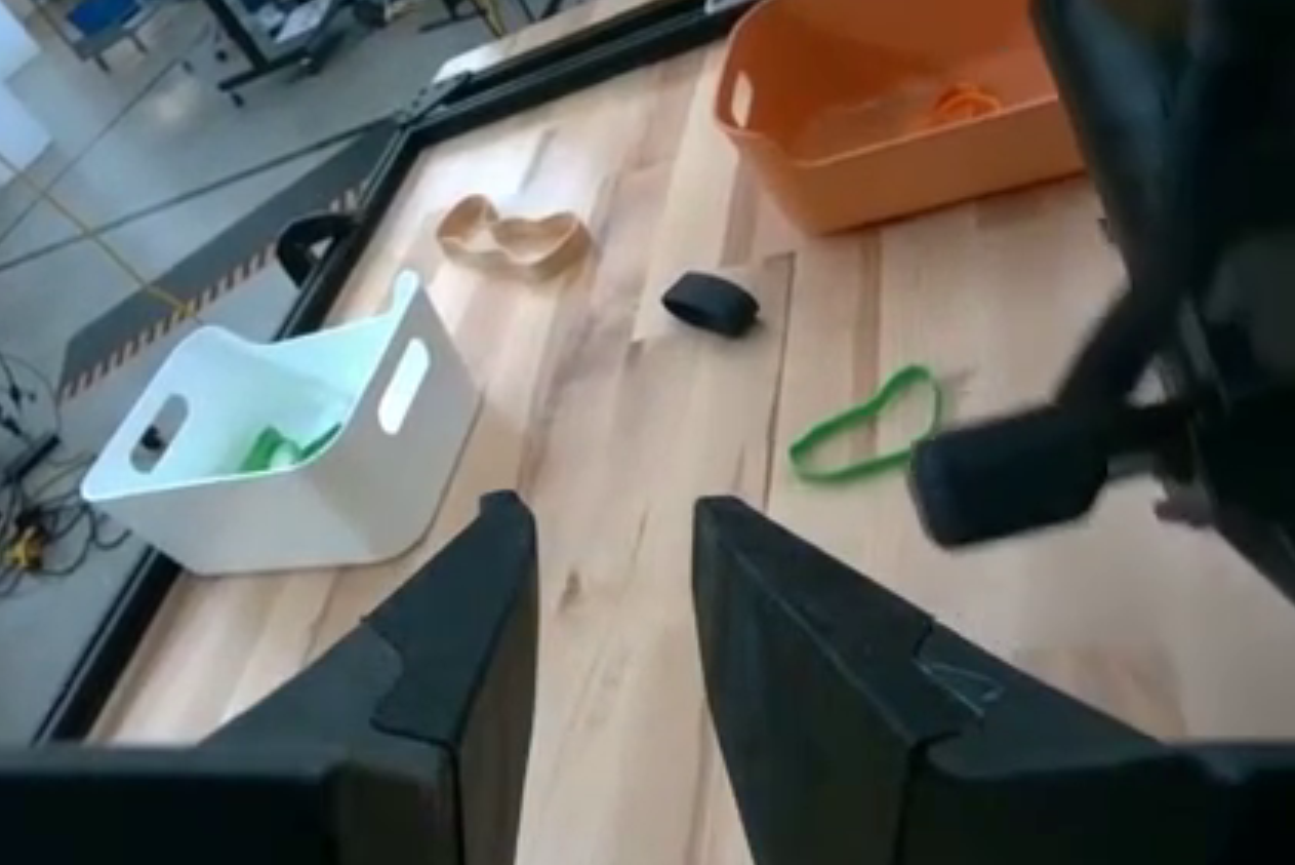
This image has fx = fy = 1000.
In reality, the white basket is 21.7 cm wide.
